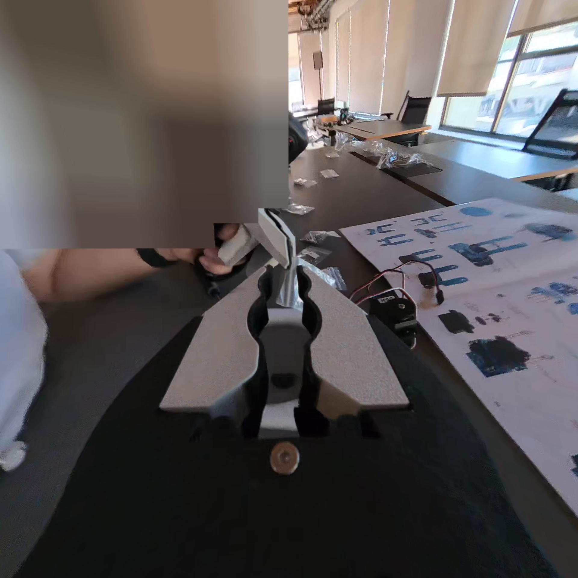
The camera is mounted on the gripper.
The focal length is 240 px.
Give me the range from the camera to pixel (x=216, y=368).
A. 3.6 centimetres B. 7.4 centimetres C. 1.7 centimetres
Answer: B
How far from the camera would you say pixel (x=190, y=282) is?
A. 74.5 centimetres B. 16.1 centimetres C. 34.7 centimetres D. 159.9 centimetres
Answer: C
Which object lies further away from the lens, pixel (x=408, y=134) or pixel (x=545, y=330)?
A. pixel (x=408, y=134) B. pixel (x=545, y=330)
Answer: A
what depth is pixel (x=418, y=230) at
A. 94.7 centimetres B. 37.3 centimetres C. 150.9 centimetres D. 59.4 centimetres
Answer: B
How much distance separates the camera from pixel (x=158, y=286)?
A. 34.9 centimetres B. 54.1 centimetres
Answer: A
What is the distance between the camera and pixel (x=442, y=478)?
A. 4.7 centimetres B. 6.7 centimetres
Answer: A
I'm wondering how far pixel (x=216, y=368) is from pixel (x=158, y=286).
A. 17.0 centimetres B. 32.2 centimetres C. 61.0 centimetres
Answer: B
